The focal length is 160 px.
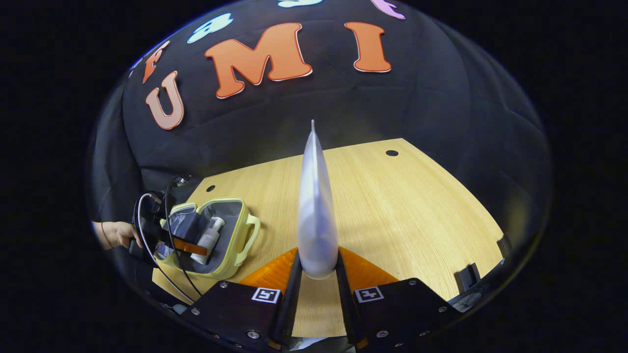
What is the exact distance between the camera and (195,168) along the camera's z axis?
63.4cm

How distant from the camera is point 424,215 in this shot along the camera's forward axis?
0.324 metres

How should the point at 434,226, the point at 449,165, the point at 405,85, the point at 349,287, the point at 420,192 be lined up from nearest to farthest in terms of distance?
the point at 349,287 → the point at 434,226 → the point at 420,192 → the point at 405,85 → the point at 449,165

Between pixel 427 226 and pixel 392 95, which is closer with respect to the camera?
pixel 427 226

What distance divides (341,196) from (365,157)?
0.244m

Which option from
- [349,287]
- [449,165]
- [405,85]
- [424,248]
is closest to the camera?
[349,287]

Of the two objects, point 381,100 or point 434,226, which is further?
point 381,100

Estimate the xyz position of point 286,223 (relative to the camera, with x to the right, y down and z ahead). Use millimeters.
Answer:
(-74, 128, 398)

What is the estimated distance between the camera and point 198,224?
386 millimetres

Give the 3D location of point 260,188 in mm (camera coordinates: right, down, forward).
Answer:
(-201, 29, 558)

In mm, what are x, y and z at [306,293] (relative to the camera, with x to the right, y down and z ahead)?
(-15, 252, 236)

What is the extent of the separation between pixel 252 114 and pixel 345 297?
0.626 m

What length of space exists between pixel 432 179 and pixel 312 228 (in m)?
0.505

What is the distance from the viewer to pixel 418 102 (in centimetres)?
52.0

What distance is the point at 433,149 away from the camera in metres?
0.615

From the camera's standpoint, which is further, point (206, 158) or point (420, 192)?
point (206, 158)

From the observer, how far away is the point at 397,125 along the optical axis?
61.9 cm

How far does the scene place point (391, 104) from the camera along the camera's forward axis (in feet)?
1.757

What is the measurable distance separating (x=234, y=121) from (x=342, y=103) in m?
0.427

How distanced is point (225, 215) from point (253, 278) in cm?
45.8

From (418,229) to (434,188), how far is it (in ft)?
0.602

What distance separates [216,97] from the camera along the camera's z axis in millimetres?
422

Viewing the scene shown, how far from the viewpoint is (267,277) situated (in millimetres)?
86
